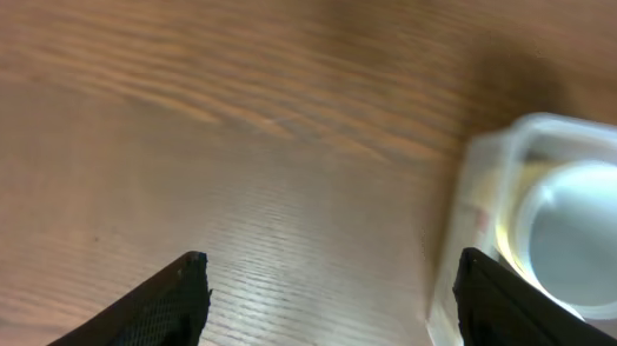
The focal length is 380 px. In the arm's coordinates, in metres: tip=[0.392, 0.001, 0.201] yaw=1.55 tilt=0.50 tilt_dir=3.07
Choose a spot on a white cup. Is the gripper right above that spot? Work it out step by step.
White cup: pixel (595, 235)
Where the gripper would land: (316, 187)
Error right in the image ≈ 0.168 m
Error up in the image ≈ -0.022 m
Image right, in the arm's axes = (cos(yaw), sin(yaw)) = (cos(1.55), sin(1.55)) = (0.021, 1.000)
Image up, in the arm's axes = (-sin(yaw), cos(yaw)) = (-1.000, 0.021)
Move = error right * image right + error up * image up = 0.168 * (0.021, 1.000) + (-0.022) * (-1.000, 0.021) = (0.026, 0.168) m
Target = tip + move = (0.392, 0.001) + (0.026, 0.168) = (0.418, 0.169) m
Length of the move = sqrt(0.026^2 + 0.168^2) = 0.170 m
Lined up (within 0.02 m)? 0.170 >= 0.02, so no
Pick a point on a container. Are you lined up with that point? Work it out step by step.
Container: pixel (552, 145)
Where the gripper would land: (316, 187)
Error right in the image ≈ 0.190 m
Error up in the image ≈ 0.035 m
Image right, in the arm's axes = (cos(yaw), sin(yaw)) = (cos(1.55), sin(1.55)) = (0.021, 1.000)
Image up, in the arm's axes = (-sin(yaw), cos(yaw)) = (-1.000, 0.021)
Move = error right * image right + error up * image up = 0.190 * (0.021, 1.000) + 0.035 * (-1.000, 0.021) = (-0.031, 0.191) m
Target = tip + move = (0.392, 0.001) + (-0.031, 0.191) = (0.361, 0.192) m
Length of the move = sqrt((-0.031)^2 + 0.191^2) = 0.193 m
Lined up (within 0.02 m)? 0.193 >= 0.02, so no
